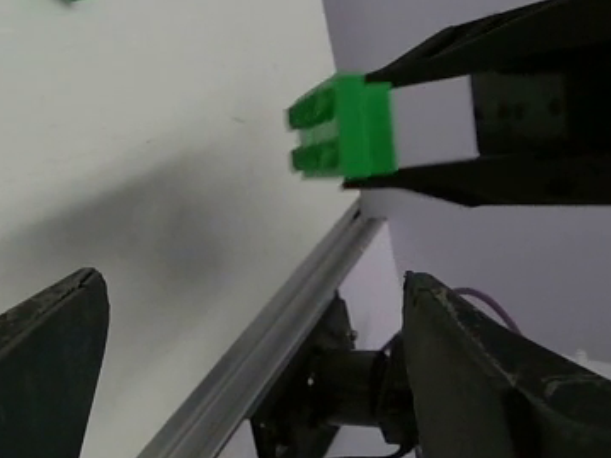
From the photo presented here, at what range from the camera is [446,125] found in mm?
737

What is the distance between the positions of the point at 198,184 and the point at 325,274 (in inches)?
9.05

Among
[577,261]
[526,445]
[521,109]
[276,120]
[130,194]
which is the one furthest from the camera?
[577,261]

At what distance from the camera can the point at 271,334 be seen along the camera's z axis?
52.6 centimetres

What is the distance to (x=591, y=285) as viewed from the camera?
76.1 centimetres

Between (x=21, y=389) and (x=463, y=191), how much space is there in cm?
19.4

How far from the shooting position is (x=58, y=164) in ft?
1.064

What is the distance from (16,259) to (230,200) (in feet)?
0.666

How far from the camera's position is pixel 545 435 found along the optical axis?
7.1 centimetres

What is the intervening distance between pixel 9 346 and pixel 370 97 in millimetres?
168

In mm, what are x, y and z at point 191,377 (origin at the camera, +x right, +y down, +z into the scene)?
(-72, 93, 422)

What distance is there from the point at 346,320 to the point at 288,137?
7.54 inches

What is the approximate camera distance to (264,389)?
1.626 feet

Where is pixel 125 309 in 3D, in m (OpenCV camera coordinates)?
(-0.100, 0.044, 0.366)

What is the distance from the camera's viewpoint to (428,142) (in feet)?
2.461

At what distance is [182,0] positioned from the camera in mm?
437

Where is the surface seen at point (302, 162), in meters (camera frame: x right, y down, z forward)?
(-0.001, -0.026, 0.258)

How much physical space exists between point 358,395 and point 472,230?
1.036 feet

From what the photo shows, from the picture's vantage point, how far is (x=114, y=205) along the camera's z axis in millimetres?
362

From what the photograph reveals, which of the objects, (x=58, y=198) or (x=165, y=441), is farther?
(x=165, y=441)

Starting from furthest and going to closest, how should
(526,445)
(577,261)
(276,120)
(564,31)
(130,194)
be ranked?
(577,261) → (276,120) → (130,194) → (564,31) → (526,445)

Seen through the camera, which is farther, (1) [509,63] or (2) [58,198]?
(2) [58,198]

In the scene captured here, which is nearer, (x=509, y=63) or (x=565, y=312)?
(x=509, y=63)
